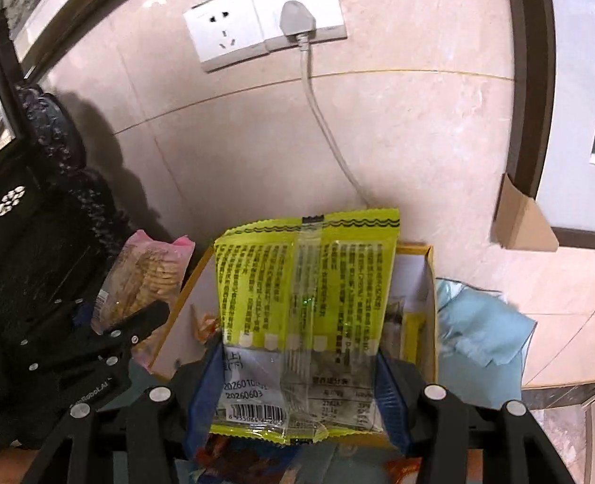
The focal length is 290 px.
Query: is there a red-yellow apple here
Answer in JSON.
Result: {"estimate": false}
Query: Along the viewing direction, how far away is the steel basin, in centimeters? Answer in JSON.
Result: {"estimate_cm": null}
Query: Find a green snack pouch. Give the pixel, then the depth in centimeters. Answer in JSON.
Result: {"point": [302, 323], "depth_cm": 10.0}
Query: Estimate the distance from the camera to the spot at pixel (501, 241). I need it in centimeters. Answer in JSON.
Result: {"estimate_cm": 30.4}
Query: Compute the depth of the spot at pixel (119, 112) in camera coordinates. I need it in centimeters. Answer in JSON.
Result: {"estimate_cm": 36.6}
